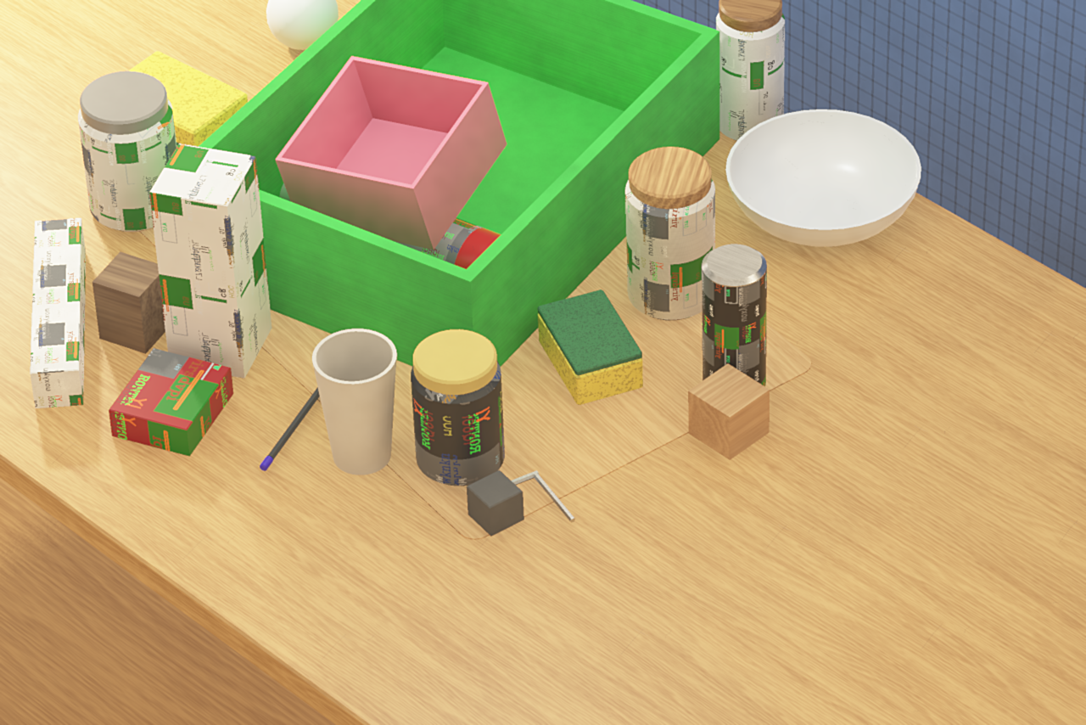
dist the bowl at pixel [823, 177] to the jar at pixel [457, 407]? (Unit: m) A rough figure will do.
0.5

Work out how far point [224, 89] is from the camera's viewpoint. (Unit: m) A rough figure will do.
3.8

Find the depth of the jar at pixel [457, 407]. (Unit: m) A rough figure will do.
3.3

